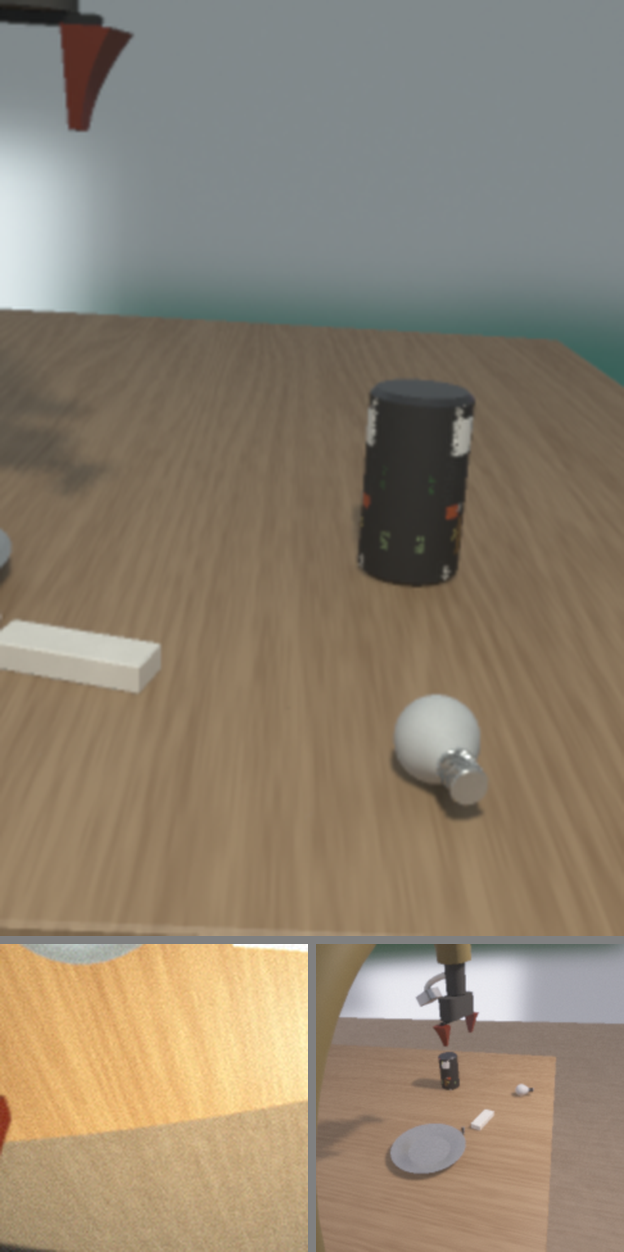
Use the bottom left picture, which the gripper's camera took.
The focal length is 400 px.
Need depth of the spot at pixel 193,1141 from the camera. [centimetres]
~176.6 centimetres.

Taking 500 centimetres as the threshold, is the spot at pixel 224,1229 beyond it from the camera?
Nope.

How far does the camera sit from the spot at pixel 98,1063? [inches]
~16.5 inches.

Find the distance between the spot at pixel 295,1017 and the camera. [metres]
~0.358 metres.

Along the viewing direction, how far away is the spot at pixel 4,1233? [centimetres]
~254.4 centimetres.

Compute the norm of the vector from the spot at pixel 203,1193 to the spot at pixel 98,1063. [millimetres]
~1677 millimetres.

